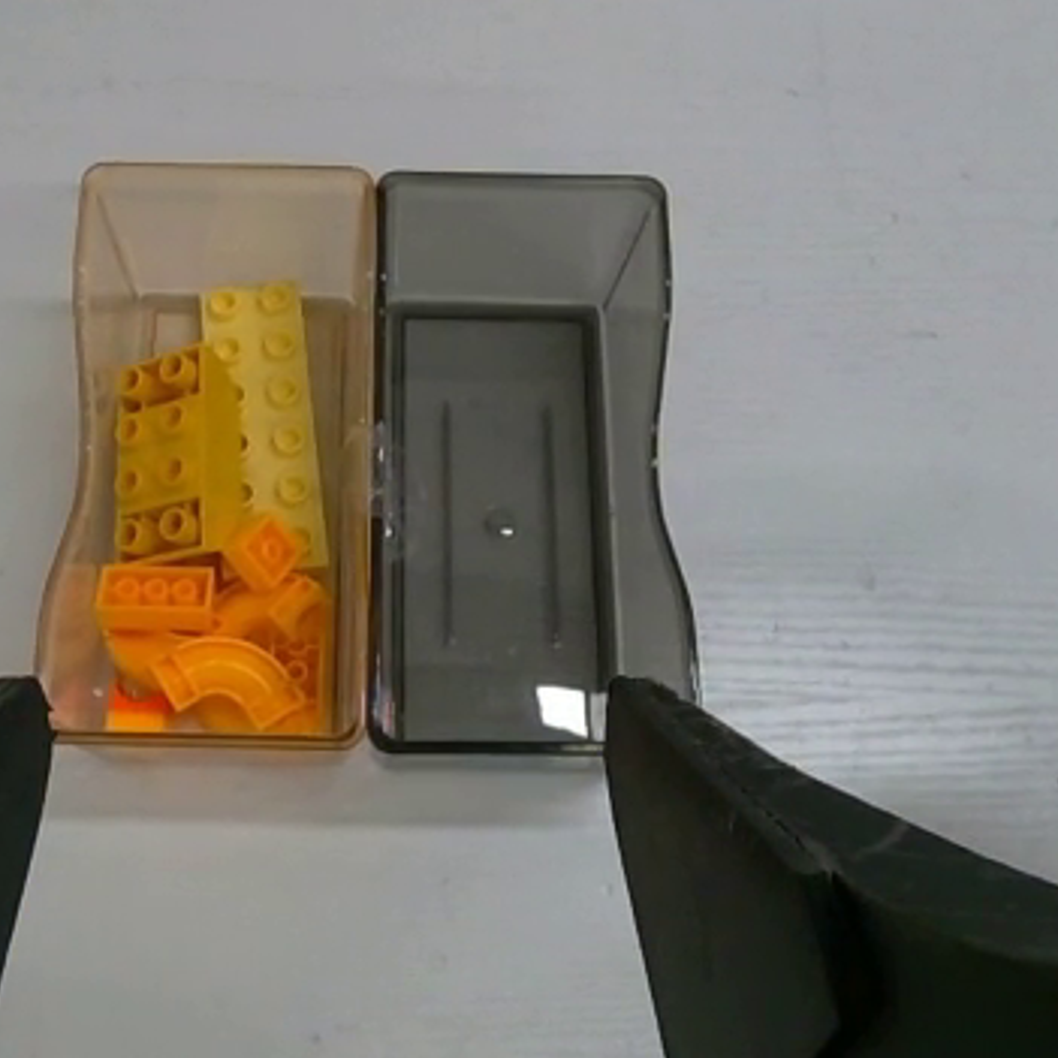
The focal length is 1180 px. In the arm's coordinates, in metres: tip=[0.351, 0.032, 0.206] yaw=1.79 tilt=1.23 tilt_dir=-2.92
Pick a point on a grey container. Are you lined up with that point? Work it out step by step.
Grey container: at (525, 565)
Going straight down, the gripper lands at: (338, 861)
Error right in the picture ≈ 0.056 m
Error up in the picture ≈ 0.088 m
Picture right, in the arm's axes = (cos(yaw), sin(yaw)) = (cos(1.79), sin(1.79)) = (-0.217, 0.976)
Picture up, in the arm's axes = (-sin(yaw), cos(yaw)) = (-0.976, -0.217)
Move = error right * picture right + error up * picture up = 0.056 * (-0.217, 0.976) + 0.088 * (-0.976, -0.217) = (-0.098, 0.036) m
Goal = tip + move = (0.351, 0.032) + (-0.098, 0.036) = (0.253, 0.068) m
Length of the move = sqrt((-0.098)^2 + 0.036^2) = 0.104 m
Lined up (within 0.02 m)? 0.104 >= 0.02, so no
